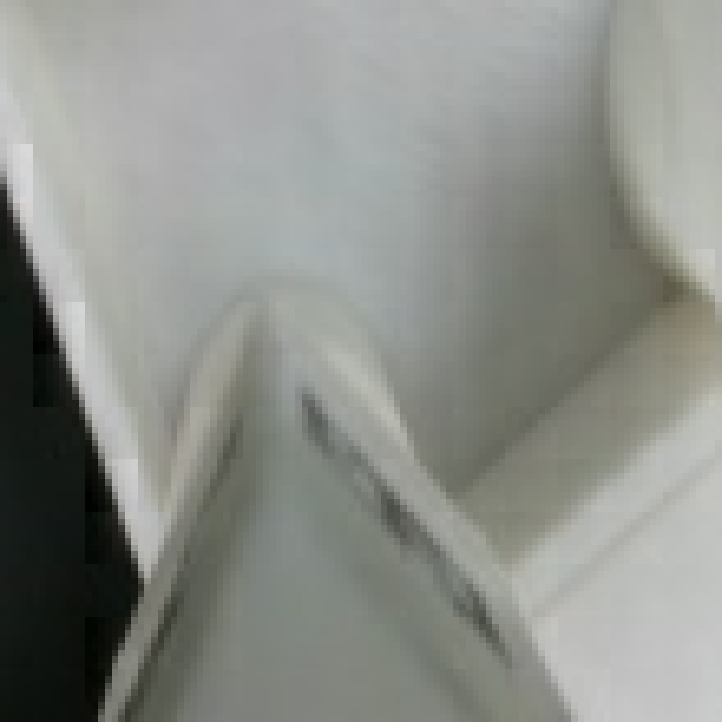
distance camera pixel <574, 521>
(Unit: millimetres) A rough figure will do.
around 129 millimetres
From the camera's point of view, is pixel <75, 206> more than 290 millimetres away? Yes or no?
no
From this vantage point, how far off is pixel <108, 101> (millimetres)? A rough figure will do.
around 142 millimetres
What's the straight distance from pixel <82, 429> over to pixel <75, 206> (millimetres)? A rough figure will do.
around 24 millimetres
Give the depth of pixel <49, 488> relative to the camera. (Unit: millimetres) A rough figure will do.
around 147 millimetres
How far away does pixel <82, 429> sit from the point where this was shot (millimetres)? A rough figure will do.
around 147 millimetres
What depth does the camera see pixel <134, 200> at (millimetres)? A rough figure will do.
around 144 millimetres
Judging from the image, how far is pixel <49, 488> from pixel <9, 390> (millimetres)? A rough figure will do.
around 10 millimetres
